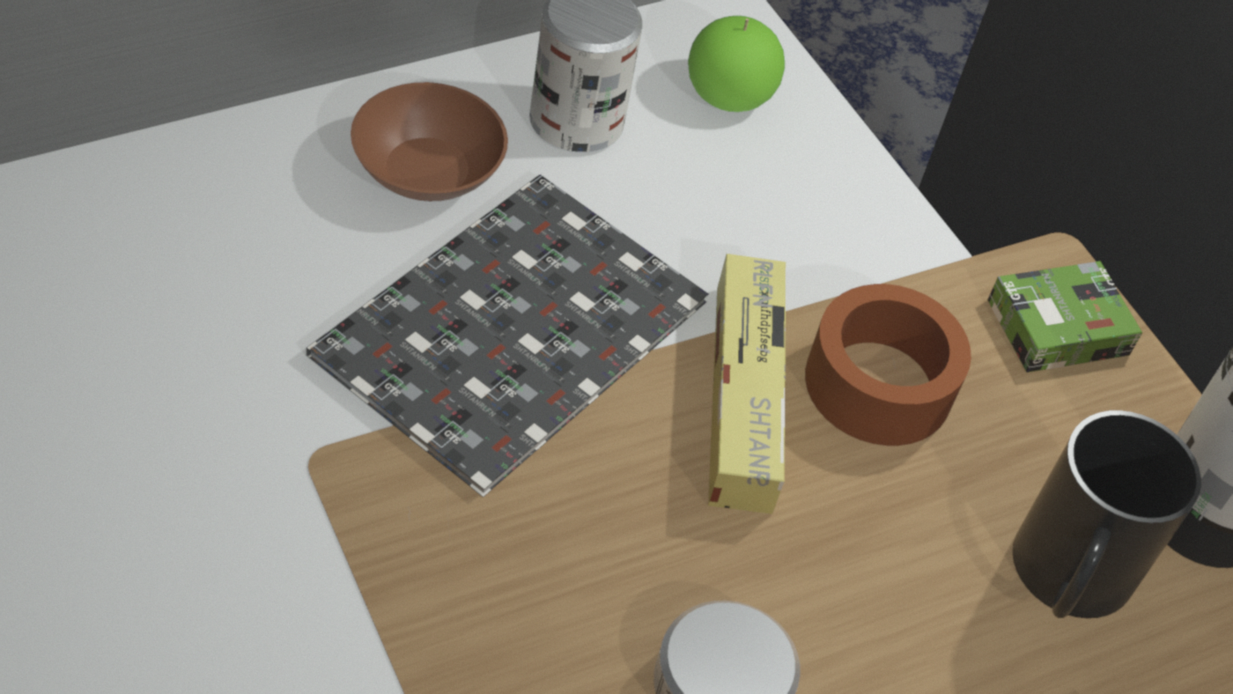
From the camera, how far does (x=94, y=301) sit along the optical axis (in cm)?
121.0

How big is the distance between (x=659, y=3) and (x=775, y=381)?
0.431 m

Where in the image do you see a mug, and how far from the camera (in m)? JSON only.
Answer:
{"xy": [1095, 533], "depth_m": 1.077}

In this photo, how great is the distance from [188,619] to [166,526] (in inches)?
2.72

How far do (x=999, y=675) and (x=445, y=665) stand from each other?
1.139 ft

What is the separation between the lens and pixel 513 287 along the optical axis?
4.109 ft

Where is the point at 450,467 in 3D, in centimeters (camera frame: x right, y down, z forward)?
(-10.8, 7.9, 116.0)

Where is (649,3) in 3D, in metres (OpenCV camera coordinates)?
(0.028, -0.286, 1.481)

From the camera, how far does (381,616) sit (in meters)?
1.086

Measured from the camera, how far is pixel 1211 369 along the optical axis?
5.312ft

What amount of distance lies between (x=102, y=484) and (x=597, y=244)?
1.274 feet

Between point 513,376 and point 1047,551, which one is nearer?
point 1047,551

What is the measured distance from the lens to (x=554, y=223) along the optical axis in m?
1.296

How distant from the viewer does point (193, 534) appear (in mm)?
1106

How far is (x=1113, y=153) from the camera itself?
1652 mm

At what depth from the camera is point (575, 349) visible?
1225 mm

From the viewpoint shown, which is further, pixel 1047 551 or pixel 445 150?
pixel 445 150

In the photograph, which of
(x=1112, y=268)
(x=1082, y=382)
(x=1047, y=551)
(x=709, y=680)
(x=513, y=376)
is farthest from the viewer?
(x=1112, y=268)
